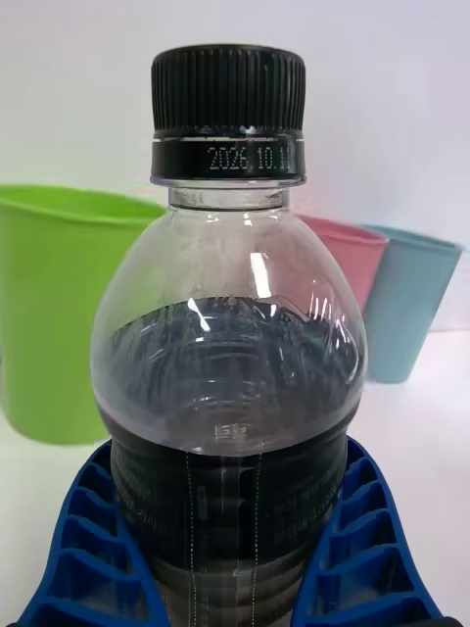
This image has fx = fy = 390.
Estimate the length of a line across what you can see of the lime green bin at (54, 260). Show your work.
Real size ~ 25.6 cm
Edges: (55, 441), (83, 191)
Apparent size = sqrt((83 - 55)**2 + (441 - 191)**2) = 252 px
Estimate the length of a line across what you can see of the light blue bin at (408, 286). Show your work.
Real size ~ 24.2 cm
Edges: (408, 377), (414, 234)
Apparent size = sqrt((414 - 408)**2 + (377 - 234)**2) = 143 px
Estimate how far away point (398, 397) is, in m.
0.563
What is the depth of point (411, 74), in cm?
56.0
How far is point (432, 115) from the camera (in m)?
0.604
